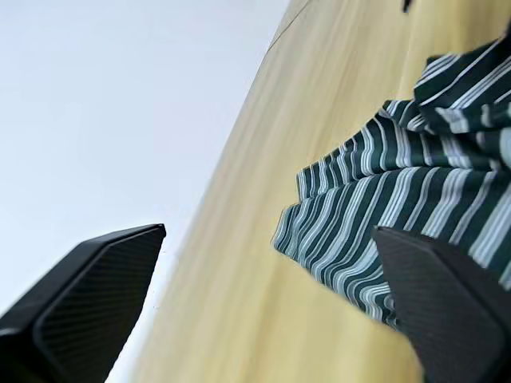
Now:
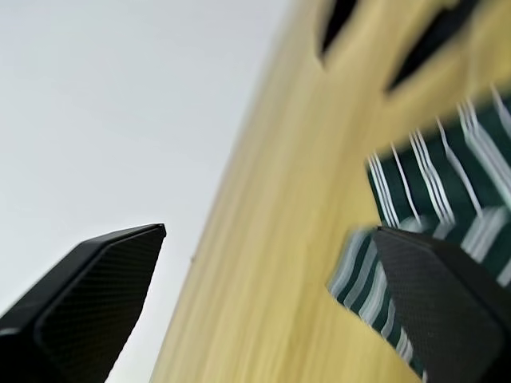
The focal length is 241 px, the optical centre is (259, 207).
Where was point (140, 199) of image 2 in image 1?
[132, 195]
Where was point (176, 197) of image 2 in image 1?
[166, 196]
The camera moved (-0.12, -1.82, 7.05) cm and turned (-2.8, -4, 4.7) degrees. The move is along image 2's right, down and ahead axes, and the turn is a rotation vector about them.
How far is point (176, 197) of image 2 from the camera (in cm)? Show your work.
In image 1: (166, 196)
Lens distortion: small
With the camera's turn undone = (166, 196) rotated by (2.8, 4, -4.7) degrees = (184, 191)
Parallax in x = 184 - 176 = 8 px, too small to triangulate
Depth: about 63.3 cm
